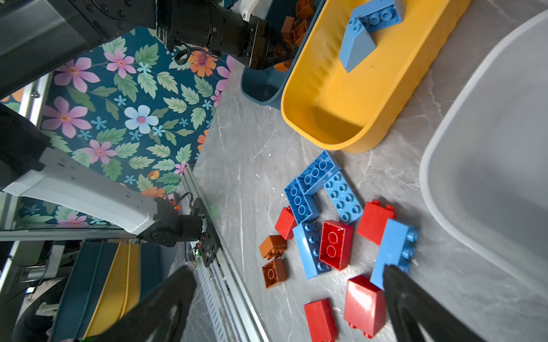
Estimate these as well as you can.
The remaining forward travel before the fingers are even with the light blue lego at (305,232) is 13.7 centimetres.
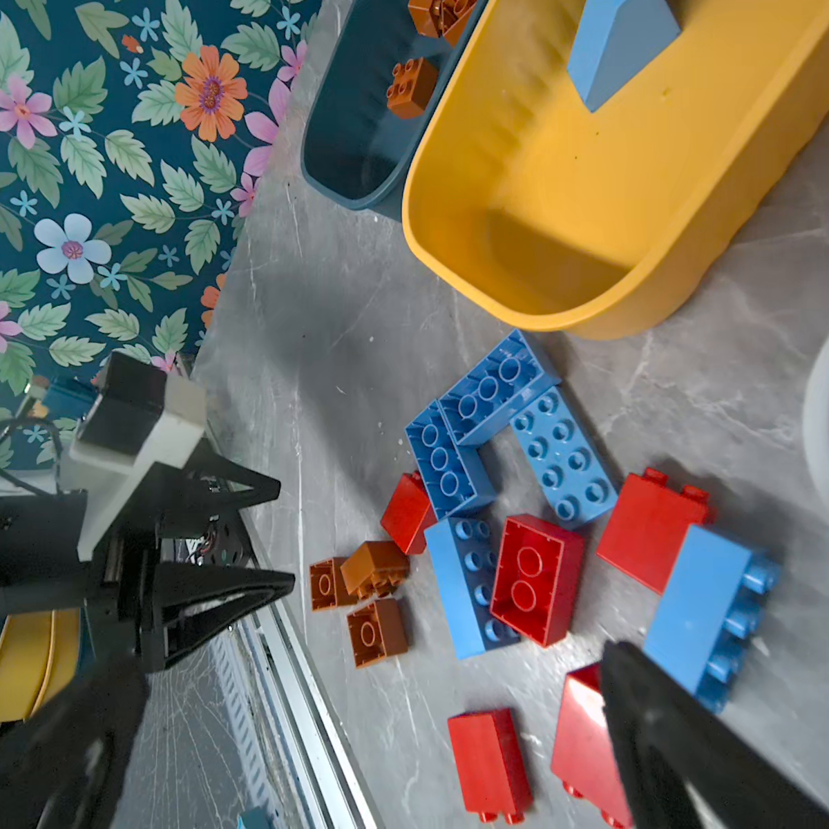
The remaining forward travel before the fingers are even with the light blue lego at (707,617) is 5.3 centimetres.
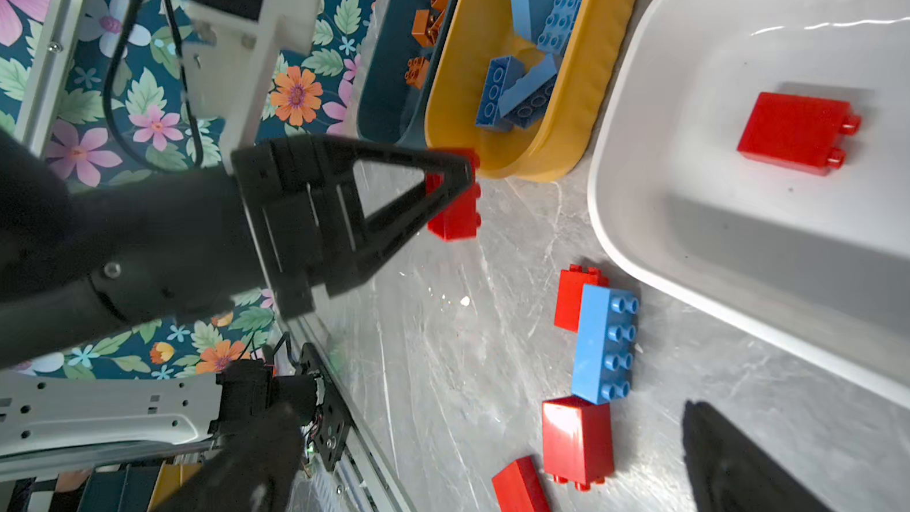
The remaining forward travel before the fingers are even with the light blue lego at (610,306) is 12.4 centimetres.
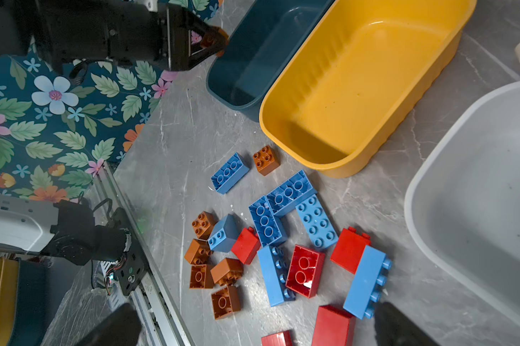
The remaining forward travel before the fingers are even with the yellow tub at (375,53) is 31.5 centimetres.
